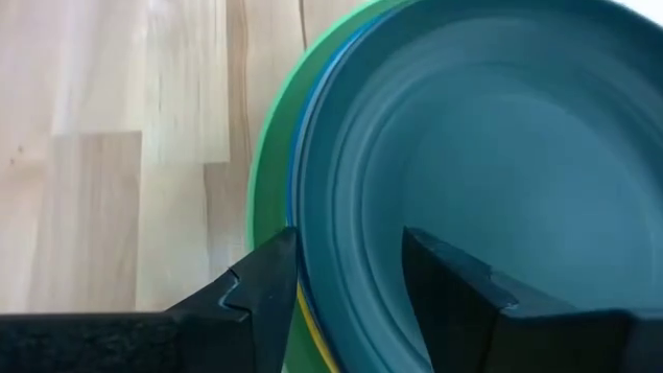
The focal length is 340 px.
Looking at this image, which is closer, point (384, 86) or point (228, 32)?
point (384, 86)

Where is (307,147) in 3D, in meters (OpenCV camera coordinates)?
(-0.009, -0.014, 0.124)

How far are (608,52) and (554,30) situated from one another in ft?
0.089

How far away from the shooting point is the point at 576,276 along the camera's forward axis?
144 mm

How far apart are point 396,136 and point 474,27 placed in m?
0.066

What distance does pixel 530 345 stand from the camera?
0.050m

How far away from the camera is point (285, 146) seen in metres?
0.135

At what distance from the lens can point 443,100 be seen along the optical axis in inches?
5.97

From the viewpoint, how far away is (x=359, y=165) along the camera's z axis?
13.5cm

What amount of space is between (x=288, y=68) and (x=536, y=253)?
0.152 m

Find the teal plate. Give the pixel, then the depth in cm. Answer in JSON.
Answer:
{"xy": [488, 134], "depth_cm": 15.4}

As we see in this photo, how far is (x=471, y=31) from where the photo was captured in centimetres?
15.5

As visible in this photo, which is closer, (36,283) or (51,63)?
(36,283)

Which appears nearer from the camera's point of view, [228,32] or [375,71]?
[375,71]

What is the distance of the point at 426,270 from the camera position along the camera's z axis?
0.279 ft

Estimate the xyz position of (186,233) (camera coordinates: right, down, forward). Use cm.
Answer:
(-6.7, 2.2, 15.6)

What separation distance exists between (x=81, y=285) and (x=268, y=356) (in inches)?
4.81

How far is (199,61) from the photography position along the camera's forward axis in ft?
0.601
